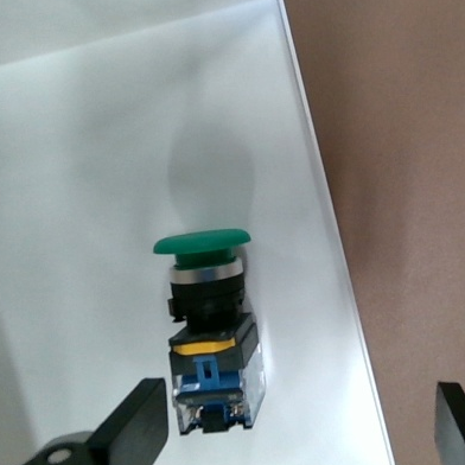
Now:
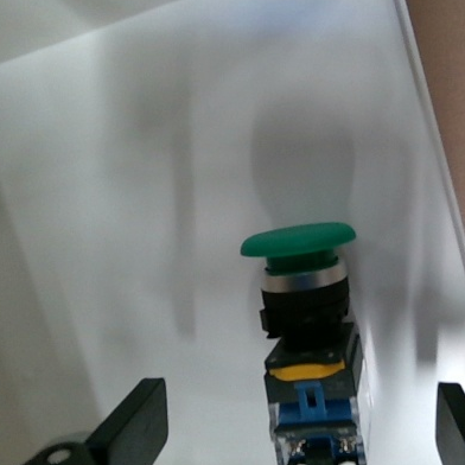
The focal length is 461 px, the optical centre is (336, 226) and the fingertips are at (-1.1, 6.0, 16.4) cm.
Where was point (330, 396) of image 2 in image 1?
[222, 368]
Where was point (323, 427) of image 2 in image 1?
[216, 394]
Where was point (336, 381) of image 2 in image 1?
[227, 356]
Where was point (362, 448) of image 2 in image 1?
[248, 412]
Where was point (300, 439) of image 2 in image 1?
[198, 406]
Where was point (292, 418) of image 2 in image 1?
[191, 387]
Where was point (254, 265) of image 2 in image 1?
[164, 261]
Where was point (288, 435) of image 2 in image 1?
[188, 402]
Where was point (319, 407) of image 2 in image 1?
[214, 378]
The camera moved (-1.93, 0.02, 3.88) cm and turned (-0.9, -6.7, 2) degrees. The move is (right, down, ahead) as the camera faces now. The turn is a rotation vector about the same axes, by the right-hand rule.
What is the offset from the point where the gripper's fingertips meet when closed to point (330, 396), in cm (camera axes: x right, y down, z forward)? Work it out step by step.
In image 1: (222, 368)
Lens distortion: small
Corrected for the turn = (222, 368) rotated by (0.9, 6.7, -2) degrees = (283, 360)
Disparity in x = 283 − 330 = -47 px
Pixels from centre = 283 − 336 = -53 px
Depth = (focal length × move right − pixels from centre × move ahead) / disparity = (461 × (-1.93) − (-53) × 3.88) / (-47) = (-889.73 − (-205.64)) / (-47) = -684.09 / (-47) = 14.6 cm
Right of the camera = (x − centre x) × depth / focal length = (330 − 336) × 14.6 / 461 = -0.2 cm
Down from the camera = (y − centre y) × depth / focal length = (396 − 226) × 14.6 / 461 = 5.4 cm
Offset = (right, down, depth) − fingertips = (-0.2, 5.4, 14.6) − (-1.1, 6.0, 16.4) = (0.9, -0.6, -1.8) cm
Between the fingers? yes
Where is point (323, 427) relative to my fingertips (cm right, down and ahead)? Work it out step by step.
In image 1: (216, 394)
Lens distortion: small
Corrected for the turn = (216, 394) rotated by (0.9, 6.7, -2) degrees = (278, 385)
Disparity in x = 278 − 323 = -45 px
Pixels from centre = 278 − 336 = -58 px
Depth = (focal length × move right − pixels from centre × move ahead) / disparity = (461 × (-1.93) − (-58) × 3.88) / (-45) = (-889.73 − (-225.04)) / (-45) = -664.69 / (-45) = 14.8 cm
Right of the camera = (x − centre x) × depth / focal length = (323 − 336) × 14.8 / 461 = -0.4 cm
Down from the camera = (y − centre y) × depth / focal length = (427 − 226) × 14.8 / 461 = 6.5 cm
Offset = (right, down, depth) − fingertips = (-0.4, 6.5, 14.8) − (-1.1, 6.0, 16.4) = (0.7, 0.5, -1.6) cm
Between the fingers? yes
